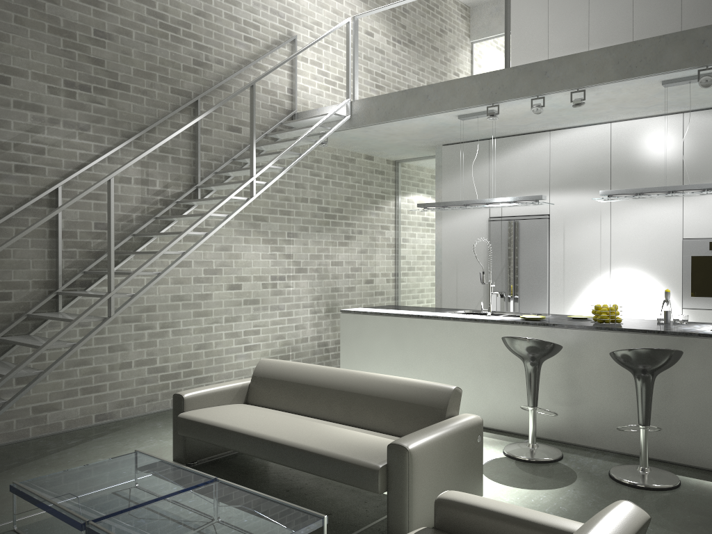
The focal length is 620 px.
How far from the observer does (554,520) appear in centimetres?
225

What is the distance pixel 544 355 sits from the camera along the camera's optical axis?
461cm

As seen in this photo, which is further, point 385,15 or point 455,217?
point 385,15

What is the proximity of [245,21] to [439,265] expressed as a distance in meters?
3.74

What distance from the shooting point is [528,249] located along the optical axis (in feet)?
23.5

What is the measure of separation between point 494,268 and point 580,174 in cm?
146

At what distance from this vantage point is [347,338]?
6490 mm

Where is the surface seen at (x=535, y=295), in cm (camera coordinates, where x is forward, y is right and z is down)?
(712, 208, 33)

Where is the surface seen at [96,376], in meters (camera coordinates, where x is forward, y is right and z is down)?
(5.61, -2.36, 1.00)

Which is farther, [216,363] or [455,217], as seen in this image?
[455,217]

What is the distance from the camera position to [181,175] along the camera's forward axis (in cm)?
629

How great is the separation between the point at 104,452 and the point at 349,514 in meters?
2.26

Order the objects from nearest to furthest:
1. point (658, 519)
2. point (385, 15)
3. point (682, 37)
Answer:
point (658, 519)
point (682, 37)
point (385, 15)

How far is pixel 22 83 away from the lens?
510 cm

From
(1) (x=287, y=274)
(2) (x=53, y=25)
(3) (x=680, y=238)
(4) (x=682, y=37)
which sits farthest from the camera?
(1) (x=287, y=274)

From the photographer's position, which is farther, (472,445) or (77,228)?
(77,228)

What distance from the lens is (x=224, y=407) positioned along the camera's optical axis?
4595 millimetres

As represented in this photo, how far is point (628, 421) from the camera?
472 cm

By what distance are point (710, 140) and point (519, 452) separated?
146 inches

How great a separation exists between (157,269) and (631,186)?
4.96 meters

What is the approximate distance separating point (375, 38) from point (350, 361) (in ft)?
16.0

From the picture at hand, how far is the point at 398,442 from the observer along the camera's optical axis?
128 inches

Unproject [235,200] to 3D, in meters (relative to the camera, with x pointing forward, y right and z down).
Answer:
(5.89, -1.15, -0.63)
